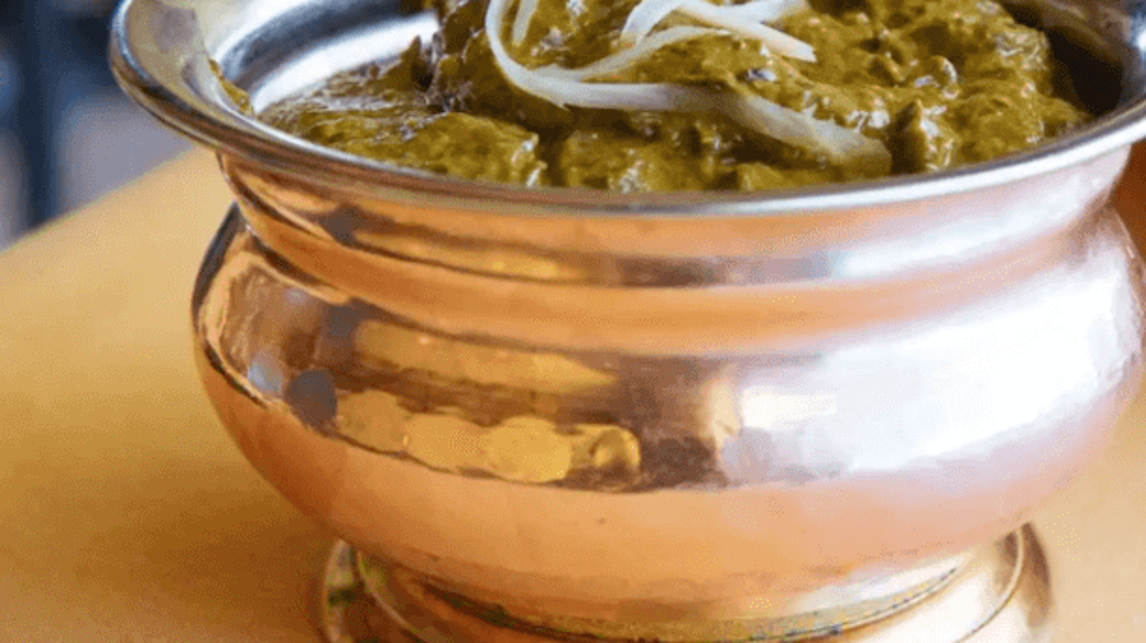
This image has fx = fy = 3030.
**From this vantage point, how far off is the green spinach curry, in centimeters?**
38.1 cm

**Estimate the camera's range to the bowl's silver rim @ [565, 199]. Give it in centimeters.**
33.4 cm

